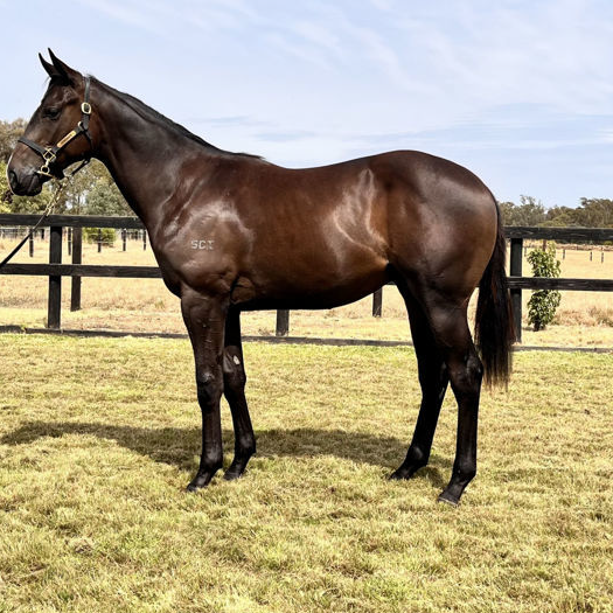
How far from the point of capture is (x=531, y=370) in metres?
8.22

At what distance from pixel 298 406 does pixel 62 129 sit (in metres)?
3.26

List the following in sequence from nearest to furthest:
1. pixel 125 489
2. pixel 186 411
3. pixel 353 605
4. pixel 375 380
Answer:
pixel 353 605
pixel 125 489
pixel 186 411
pixel 375 380

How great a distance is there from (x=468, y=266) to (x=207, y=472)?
2028 mm

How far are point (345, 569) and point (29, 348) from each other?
22.8ft

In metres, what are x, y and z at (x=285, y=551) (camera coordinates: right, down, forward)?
(-0.10, 1.16, 3.17)

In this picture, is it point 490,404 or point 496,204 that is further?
point 490,404

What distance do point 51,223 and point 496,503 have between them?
825 cm

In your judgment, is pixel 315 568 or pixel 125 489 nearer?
pixel 315 568

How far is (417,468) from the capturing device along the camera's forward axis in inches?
174

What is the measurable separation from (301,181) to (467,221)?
1044 mm

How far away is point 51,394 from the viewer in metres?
6.51

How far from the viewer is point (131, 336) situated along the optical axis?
988 cm

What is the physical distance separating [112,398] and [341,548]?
3.81 meters

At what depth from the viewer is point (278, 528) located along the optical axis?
136 inches

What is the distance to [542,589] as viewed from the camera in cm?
287

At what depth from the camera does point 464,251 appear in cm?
390

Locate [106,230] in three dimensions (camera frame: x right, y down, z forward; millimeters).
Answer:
(-10676, -4060, 35344)

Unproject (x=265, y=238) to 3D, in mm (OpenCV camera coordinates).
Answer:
(-250, -415, 4066)

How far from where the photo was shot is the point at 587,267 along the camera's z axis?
30.4 m

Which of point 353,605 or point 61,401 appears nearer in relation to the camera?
point 353,605

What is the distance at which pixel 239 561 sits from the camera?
3.10 metres

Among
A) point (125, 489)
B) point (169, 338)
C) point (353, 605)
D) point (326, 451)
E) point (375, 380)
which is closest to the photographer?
point (353, 605)
